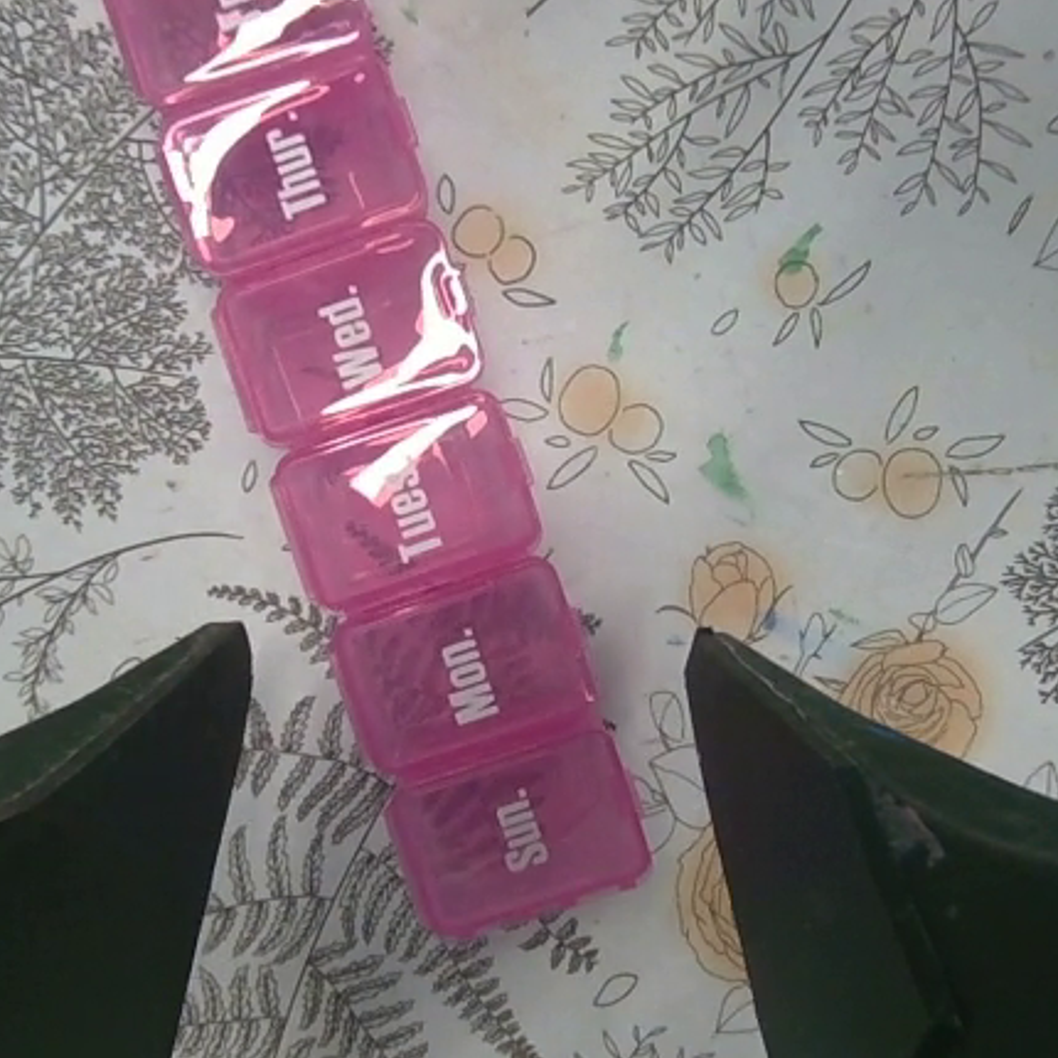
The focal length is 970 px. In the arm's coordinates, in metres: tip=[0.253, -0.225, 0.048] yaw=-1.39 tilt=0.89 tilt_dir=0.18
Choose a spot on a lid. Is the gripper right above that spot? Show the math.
Lid: at (505, 845)
Going straight down, the gripper lands at: (469, 648)
Error right in the image ≈ 0.006 m
Error up in the image ≈ -0.033 m
Image right, in the arm's axes = (cos(yaw), sin(yaw)) = (cos(-1.39), sin(-1.39)) = (0.180, -0.984)
Image up, in the arm's axes = (-sin(yaw), cos(yaw)) = (0.984, 0.180)
Move = error right × image right + error up × image up = 0.006 × (0.180, -0.984) + (-0.033) × (0.984, 0.180) = (-0.031, -0.012) m
New position = tip + move = (0.253, -0.225) + (-0.031, -0.012) = (0.222, -0.237) m
Distance to move = √((-0.031)² + (-0.012)²) = 0.033 m
Lined up (within 0.02 m)? 0.033 ≥ 0.02, so no
